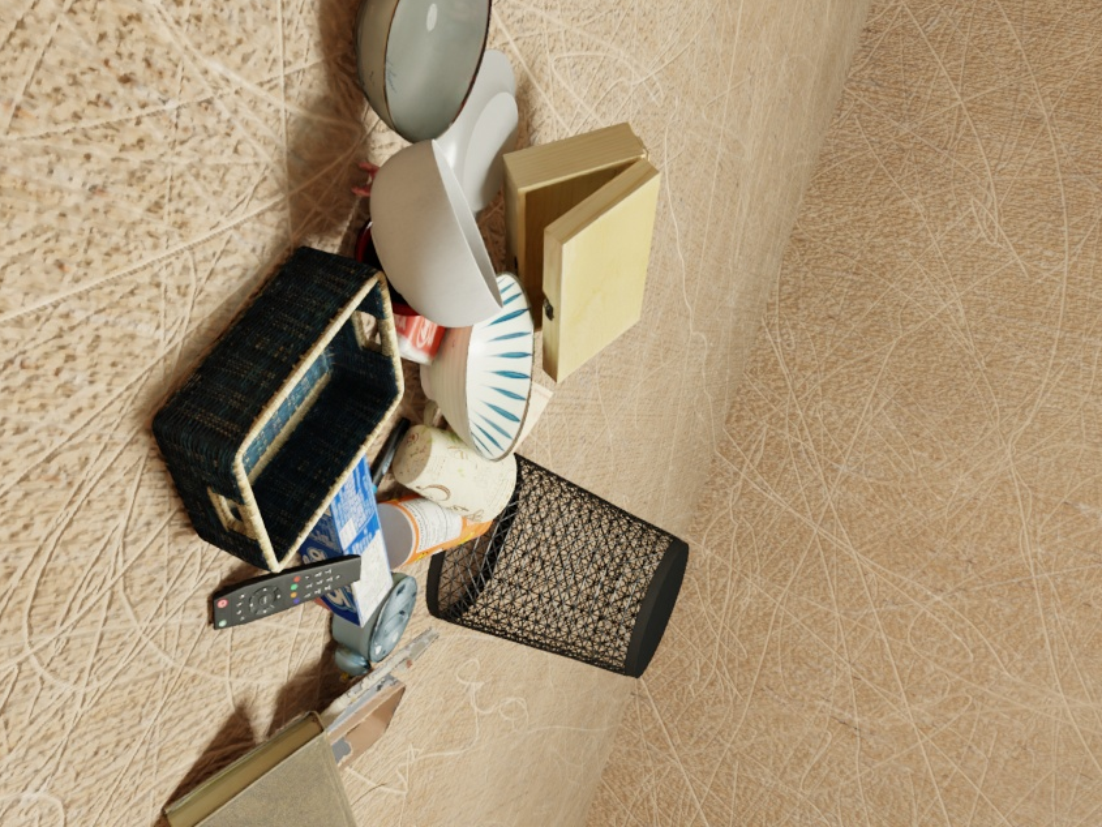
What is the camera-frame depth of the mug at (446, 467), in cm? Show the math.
Opposite edges: (396, 452), (512, 495)
Real span across the view: about 11.9 cm
Apparent span = sqrt((512 - 396)^2 + (495 - 452)^2) = 124 px
Focal length: about 1200 px
Depth = focal length * real span / apparent span = 1200 * 11.9 / 124 = 115.2 cm
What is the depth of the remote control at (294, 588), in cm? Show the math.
Opposite edges: (211, 613), (360, 563)
Real span across the view: about 12.4 cm
Apparent span = sqrt((360 - 211)^2 + (613 - 563)^2) = 157 px
Depth = focal length * real span / apparent span = 1200 * 12.4 / 157 = 94.8 cm
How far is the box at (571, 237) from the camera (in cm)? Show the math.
Opposite edges: (560, 139), (560, 381)
Real span across the view: about 23.5 cm
Apparent span = 381 - 139 = 242 px
Depth = focal length * real span / apparent span = 1200 * 23.5 / 242 = 116.5 cm
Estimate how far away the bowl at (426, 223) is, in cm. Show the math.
Opposite edges: (397, 152), (461, 328)
Real span across the view: about 13.2 cm
Apparent span = sqrt((461 - 397)^2 + (328 - 152)^2) = 187 px
Depth = focal length * real span / apparent span = 1200 * 13.2 / 187 = 84.7 cm
